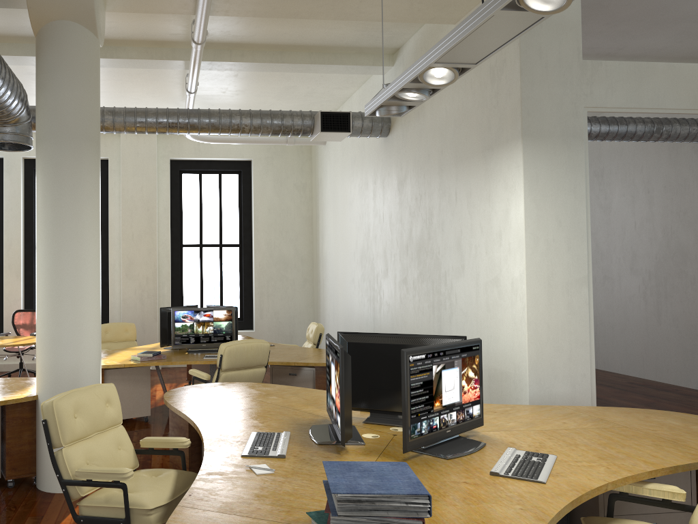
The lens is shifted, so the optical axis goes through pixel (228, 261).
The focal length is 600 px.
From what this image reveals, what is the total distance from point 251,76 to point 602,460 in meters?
6.63

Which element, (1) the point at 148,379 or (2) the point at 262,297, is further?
(2) the point at 262,297

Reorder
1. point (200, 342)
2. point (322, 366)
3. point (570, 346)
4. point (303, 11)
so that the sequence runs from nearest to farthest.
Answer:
point (570, 346), point (303, 11), point (322, 366), point (200, 342)

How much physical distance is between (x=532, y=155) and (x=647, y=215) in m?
6.20

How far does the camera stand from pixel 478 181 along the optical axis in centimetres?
556

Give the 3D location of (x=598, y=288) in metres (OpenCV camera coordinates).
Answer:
(6.48, 0.47, 10.59)

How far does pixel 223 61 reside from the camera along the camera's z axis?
7.35 m

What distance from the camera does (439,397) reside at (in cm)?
317

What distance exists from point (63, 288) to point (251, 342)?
2203 millimetres

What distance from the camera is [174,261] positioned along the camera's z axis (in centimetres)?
1164

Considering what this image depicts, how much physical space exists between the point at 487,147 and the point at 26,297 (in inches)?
341

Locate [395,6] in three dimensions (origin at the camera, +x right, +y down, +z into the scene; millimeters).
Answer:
(1535, -2349, 5562)

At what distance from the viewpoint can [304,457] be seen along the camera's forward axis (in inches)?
121

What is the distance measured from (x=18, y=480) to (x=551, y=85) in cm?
543

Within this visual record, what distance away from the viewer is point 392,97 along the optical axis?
4.25 metres

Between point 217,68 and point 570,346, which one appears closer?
point 570,346

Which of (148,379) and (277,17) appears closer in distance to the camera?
(277,17)

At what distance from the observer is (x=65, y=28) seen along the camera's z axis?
480 cm

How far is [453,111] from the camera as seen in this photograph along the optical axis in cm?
602

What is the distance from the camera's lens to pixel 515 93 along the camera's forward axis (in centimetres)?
496

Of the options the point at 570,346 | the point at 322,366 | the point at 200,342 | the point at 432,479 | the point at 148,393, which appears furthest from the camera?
the point at 200,342

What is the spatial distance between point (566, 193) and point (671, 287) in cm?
577

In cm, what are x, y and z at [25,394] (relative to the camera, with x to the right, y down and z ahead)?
(-163, 106, 487)
